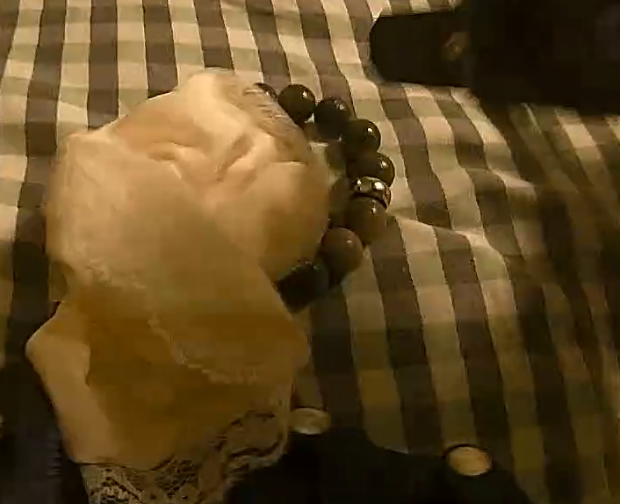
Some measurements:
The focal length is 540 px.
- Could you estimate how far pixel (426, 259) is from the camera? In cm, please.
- Estimated at 14.2 centimetres.
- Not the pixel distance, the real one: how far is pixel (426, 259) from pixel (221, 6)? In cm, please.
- 10.8 centimetres or so.
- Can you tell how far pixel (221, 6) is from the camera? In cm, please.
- Close to 17.1 centimetres.
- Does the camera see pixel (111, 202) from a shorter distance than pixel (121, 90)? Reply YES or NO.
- YES
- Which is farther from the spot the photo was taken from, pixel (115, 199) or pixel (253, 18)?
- Pixel (253, 18) is further.
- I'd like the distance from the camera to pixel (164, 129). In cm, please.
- Roughly 10.8 centimetres from the viewpoint.
